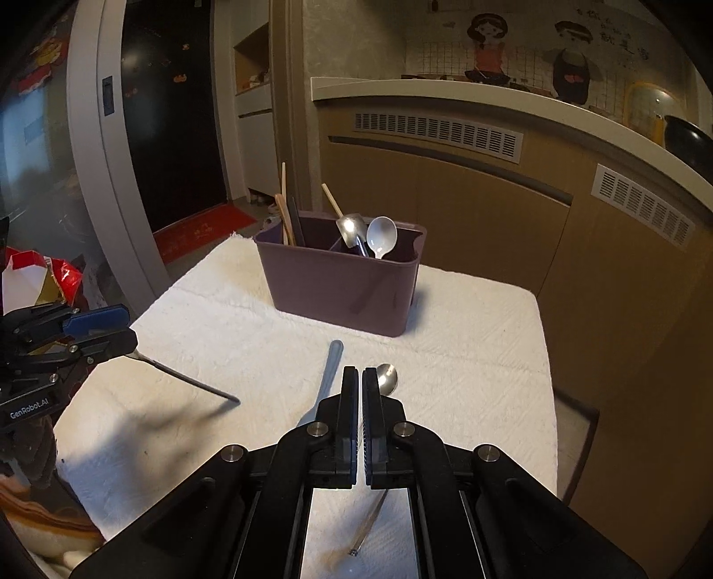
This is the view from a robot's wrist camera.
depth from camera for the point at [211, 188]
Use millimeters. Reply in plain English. The depth is 2010 millimeters.
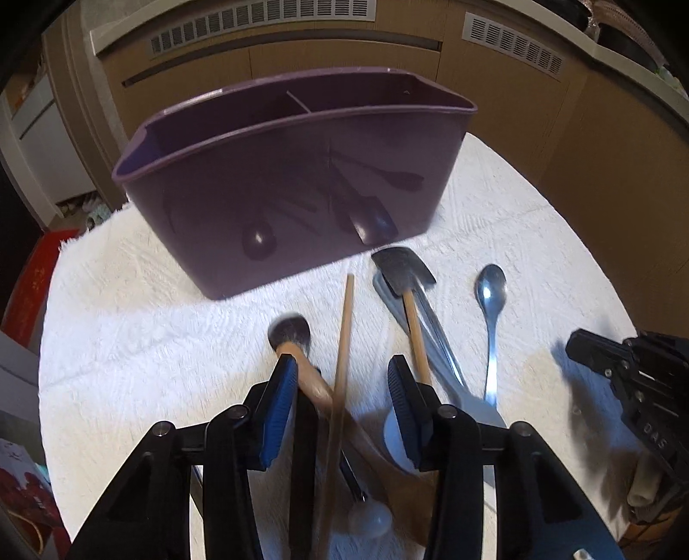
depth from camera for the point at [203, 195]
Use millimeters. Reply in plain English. The depth is 95 millimeters.
